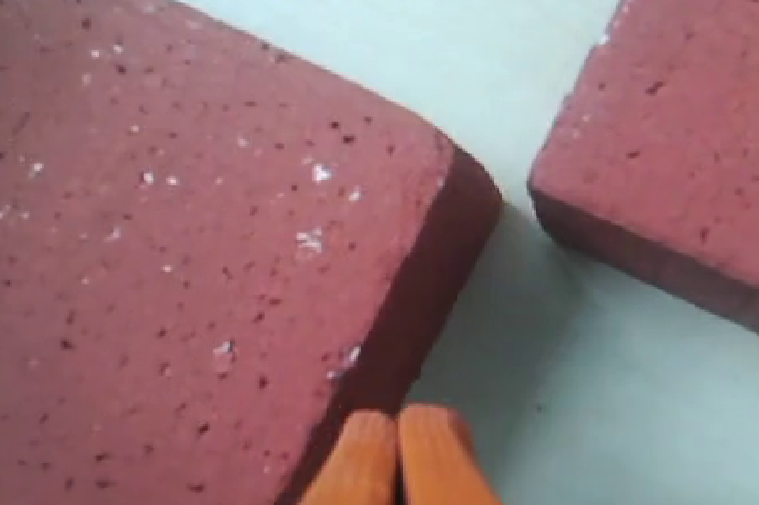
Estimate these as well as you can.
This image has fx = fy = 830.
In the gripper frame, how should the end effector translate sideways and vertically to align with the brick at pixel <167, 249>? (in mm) Left: 39 mm; up: 24 mm.
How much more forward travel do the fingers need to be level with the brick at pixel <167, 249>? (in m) Approx. 0.030 m.
